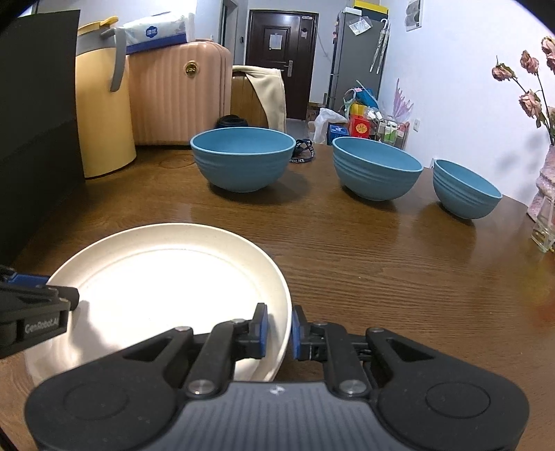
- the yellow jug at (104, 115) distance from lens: 335 millimetres
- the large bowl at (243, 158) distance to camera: 289 millimetres
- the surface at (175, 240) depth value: 212 millimetres
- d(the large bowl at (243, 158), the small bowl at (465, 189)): 343 millimetres
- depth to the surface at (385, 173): 315 millimetres
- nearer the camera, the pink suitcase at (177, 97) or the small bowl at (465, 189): the small bowl
